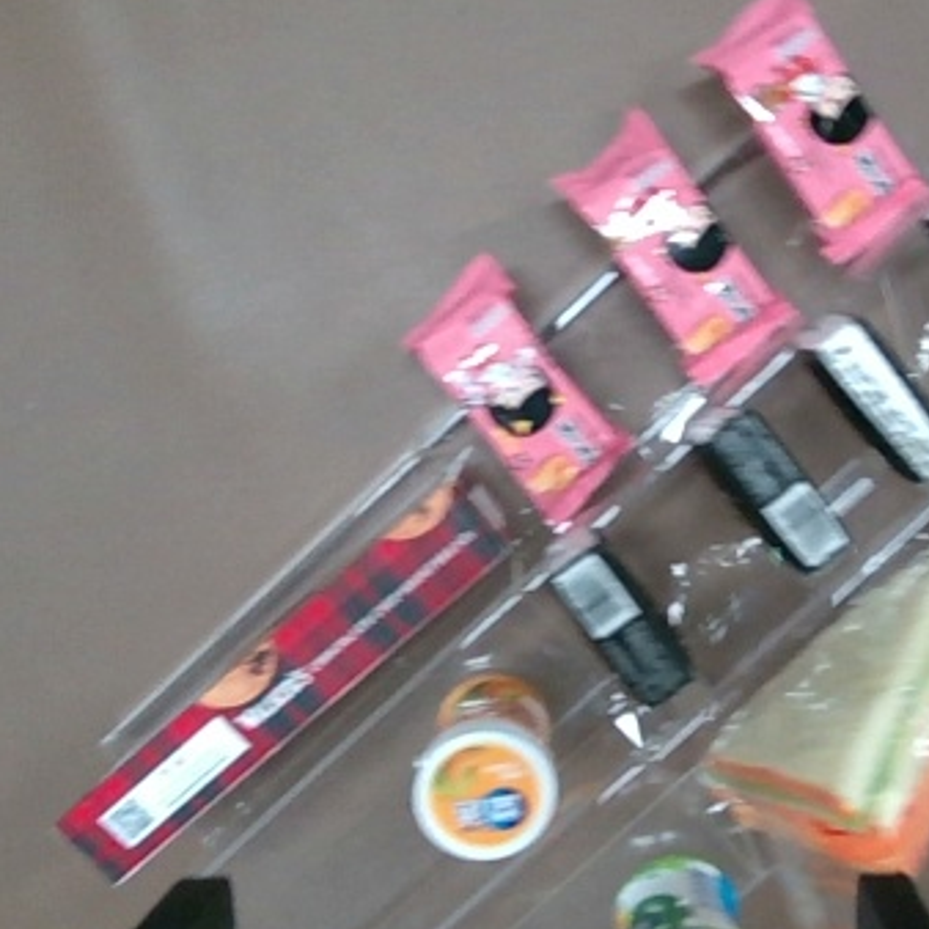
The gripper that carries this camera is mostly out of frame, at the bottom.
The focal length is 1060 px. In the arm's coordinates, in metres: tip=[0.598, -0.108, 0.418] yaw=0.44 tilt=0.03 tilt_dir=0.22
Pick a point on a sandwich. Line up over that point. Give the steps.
Sandwich: at (872, 699)
Where the gripper would land: (579, 558)
Error right in the image ~ 0.103 m
Error up in the image ~ -0.041 m
Image right, in the arm's axes = (cos(yaw), sin(yaw)) = (cos(0.44), sin(0.44)) = (0.905, 0.426)
Image up, in the arm's axes = (-sin(yaw), cos(yaw)) = (-0.426, 0.905)
Move = error right * image right + error up * image up = 0.103 * (0.905, 0.426) + (-0.041) * (-0.426, 0.905) = (0.111, 0.007) m
Target = tip + move = (0.598, -0.108) + (0.111, 0.007) = (0.709, -0.101) m
Distance to move = sqrt(0.111**2 + 0.007**2) = 0.111 m
Lined up before moving (within 0.02 m)? 0.111 >= 0.02, so no
